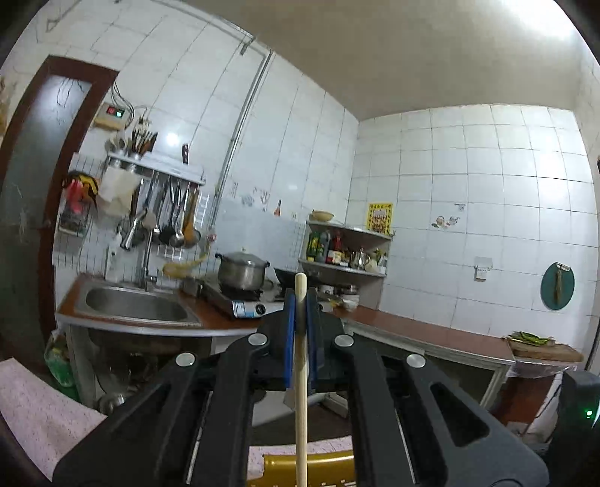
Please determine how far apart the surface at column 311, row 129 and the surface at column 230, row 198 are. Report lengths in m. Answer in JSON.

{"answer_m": 0.98}

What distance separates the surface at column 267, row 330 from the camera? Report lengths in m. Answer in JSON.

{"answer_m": 0.09}

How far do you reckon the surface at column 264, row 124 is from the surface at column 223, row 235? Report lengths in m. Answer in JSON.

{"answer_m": 0.85}

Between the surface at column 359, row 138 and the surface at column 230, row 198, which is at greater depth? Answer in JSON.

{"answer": "surface at column 359, row 138"}

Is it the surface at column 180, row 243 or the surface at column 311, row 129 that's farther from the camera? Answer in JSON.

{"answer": "surface at column 311, row 129"}

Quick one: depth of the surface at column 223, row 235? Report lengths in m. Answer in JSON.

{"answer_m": 1.39}

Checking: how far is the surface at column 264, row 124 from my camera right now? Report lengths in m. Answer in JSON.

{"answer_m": 1.53}

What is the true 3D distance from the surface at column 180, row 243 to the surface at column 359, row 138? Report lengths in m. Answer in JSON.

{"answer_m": 2.10}

